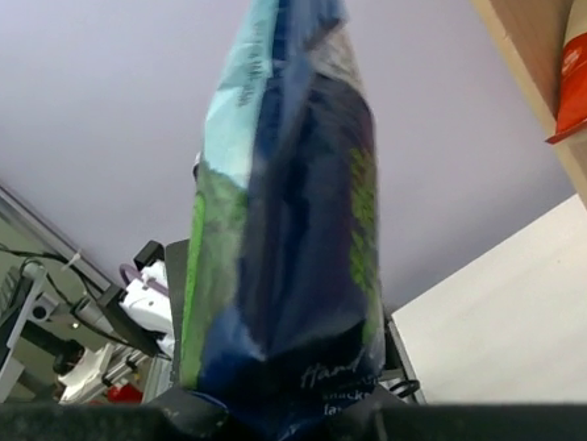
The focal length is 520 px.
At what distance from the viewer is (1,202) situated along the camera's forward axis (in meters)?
0.723

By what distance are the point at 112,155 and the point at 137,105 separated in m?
0.082

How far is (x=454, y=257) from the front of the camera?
81.7cm

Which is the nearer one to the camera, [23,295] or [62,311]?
[23,295]

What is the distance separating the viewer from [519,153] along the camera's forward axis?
2.452 ft

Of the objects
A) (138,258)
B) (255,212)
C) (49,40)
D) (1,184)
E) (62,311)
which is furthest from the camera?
(62,311)

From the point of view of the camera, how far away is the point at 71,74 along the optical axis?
67.2 cm

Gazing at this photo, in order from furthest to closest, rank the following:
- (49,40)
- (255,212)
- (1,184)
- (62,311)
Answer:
(62,311) → (1,184) → (49,40) → (255,212)

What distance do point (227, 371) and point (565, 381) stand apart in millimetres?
555

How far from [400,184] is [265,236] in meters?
0.690

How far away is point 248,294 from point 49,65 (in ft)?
2.274

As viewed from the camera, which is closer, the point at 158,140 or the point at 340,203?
the point at 340,203

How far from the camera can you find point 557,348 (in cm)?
56.7

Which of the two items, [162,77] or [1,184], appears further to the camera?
[1,184]

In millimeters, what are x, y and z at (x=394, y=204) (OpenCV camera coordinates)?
(148, -22, 766)

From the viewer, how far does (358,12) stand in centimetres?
64.8

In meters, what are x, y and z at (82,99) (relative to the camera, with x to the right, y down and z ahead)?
(-0.281, -0.160, 0.687)

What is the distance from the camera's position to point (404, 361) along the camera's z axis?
70.4cm

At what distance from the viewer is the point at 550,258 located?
2.202 ft

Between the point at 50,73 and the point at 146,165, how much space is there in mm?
167

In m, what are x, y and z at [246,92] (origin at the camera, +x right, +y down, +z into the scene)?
(-0.008, -0.023, 0.094)

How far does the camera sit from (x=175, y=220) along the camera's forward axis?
2.516 feet
